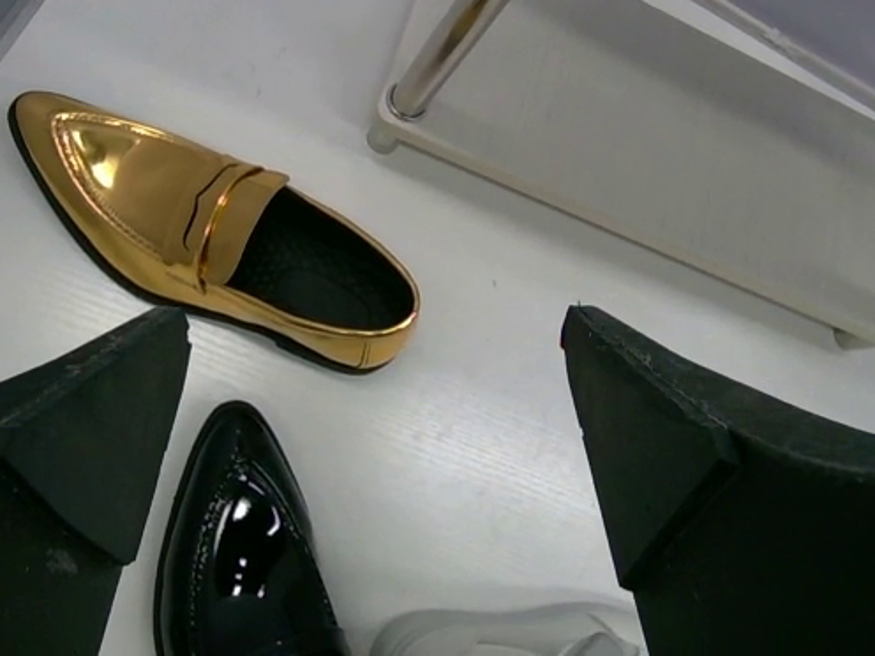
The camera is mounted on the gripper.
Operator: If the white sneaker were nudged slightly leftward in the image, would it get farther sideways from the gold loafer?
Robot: No.
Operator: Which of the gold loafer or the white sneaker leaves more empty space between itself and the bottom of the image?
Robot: The gold loafer.
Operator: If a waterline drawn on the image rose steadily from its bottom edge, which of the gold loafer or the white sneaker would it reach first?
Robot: The white sneaker.
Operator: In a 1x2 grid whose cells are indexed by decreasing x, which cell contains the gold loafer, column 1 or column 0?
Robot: Column 1.
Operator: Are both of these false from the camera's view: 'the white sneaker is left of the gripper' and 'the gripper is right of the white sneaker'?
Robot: Yes.
